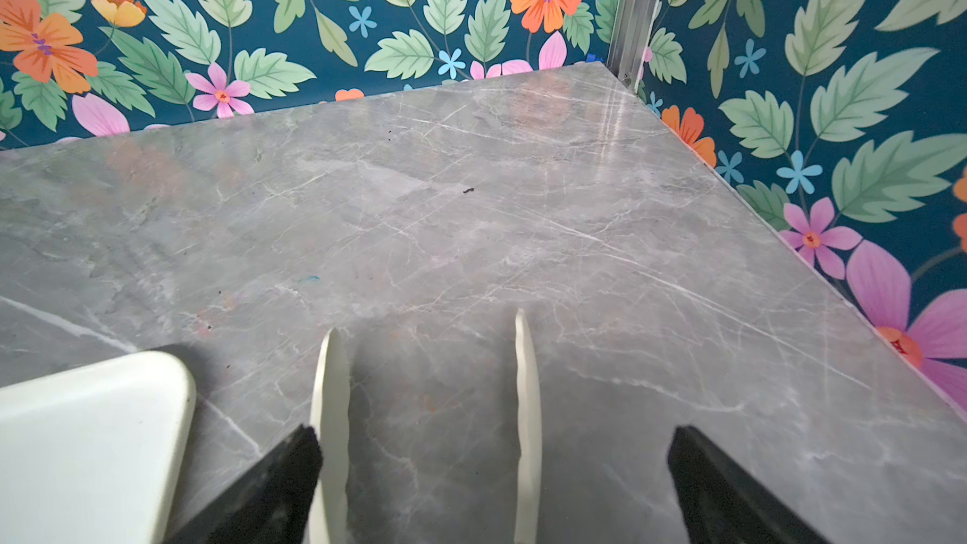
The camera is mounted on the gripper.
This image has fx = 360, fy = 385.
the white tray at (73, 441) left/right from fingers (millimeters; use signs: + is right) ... -199
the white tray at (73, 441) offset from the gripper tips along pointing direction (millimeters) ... 53
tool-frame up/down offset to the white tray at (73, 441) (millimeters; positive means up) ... -69
